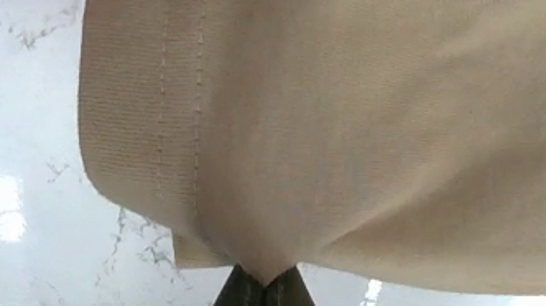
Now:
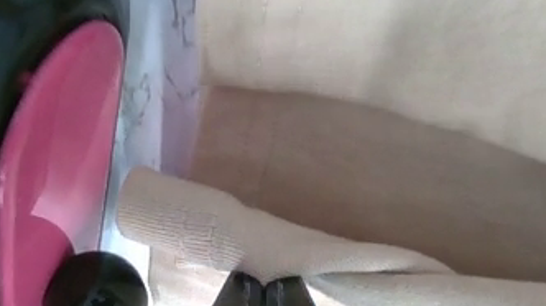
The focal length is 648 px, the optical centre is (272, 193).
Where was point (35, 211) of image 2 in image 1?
out of view
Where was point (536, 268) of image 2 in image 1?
out of view
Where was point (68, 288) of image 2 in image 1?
out of view
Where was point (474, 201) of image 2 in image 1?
out of view
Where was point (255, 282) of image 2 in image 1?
on the gripper
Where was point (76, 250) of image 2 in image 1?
out of view
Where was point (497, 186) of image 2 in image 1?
out of view
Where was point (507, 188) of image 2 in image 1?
out of view
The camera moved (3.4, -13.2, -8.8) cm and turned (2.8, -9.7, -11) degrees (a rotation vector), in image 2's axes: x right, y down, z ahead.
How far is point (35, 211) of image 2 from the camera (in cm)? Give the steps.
Match in image 1: out of view, so can't triangulate
Estimated depth ≈ 15.4 cm
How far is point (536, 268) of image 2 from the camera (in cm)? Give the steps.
Match in image 1: out of view, so can't triangulate
Estimated depth ≈ 16.5 cm
